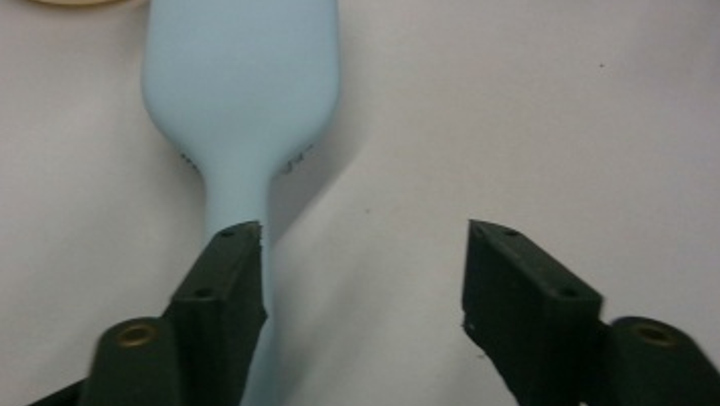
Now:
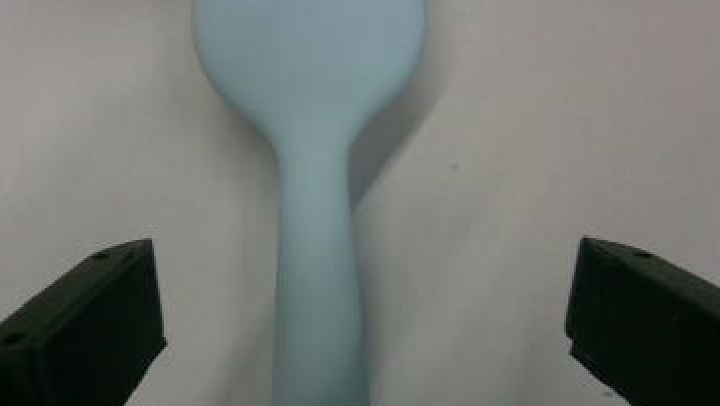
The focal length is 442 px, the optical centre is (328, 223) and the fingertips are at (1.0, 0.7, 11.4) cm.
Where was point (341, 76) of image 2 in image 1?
[265, 116]
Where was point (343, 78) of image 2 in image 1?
[267, 118]
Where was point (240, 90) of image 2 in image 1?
[176, 123]
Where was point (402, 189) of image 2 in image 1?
[320, 228]
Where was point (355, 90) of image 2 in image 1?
[276, 129]
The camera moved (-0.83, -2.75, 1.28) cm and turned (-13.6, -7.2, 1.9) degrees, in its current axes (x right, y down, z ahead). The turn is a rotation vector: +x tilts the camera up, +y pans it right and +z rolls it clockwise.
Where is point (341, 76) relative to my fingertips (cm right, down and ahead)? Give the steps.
In image 1: (265, 116)
Lens distortion: small
With the camera's turn undone = (265, 116) rotated by (13.6, 7.2, -1.9) degrees = (312, -1)
Shift in y = -1 - 76 = -77 px
Pixels from centre = -1 - 223 = -224 px
Depth = (focal length · move down - pixels from centre · move ahead) / shift = (442 · (-2.75) - (-224) · 1.28) / (-77) = (-1215.5 - (-286.72)) / (-77) = -928.78 / (-77) = 12.1 cm
Right of the camera = (x - centre x) · depth / focal length = (341 - 328) · 12.1 / 442 = 0.4 cm
Down from the camera = (y - centre y) · depth / focal length = (76 - 223) · 12.1 / 442 = -4.0 cm
Offset = (right, down, depth) - fingertips = (0.4, -4.0, 12.1) - (1.0, 0.7, 11.4) = (-0.6, -4.7, 0.7) cm
Would the fingertips close on that exact spot? no
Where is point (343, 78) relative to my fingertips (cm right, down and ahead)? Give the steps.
In image 1: (267, 118)
Lens distortion: small
With the camera's turn undone = (267, 118) rotated by (13.6, 7.2, -1.9) degrees = (315, 1)
Shift in y = 1 - 78 = -77 px
Pixels from centre = 1 - 223 = -222 px
Depth = (focal length · move down - pixels from centre · move ahead) / shift = (442 · (-2.75) - (-222) · 1.28) / (-77) = (-1215.5 - (-284.16)) / (-77) = -931.34 / (-77) = 12.1 cm
Right of the camera = (x - centre x) · depth / focal length = (343 - 328) · 12.1 / 442 = 0.4 cm
Down from the camera = (y - centre y) · depth / focal length = (78 - 223) · 12.1 / 442 = -4.0 cm
Offset = (right, down, depth) - fingertips = (0.4, -4.0, 12.1) - (1.0, 0.7, 11.4) = (-0.6, -4.7, 0.7) cm
Would the fingertips close on that exact spot? no
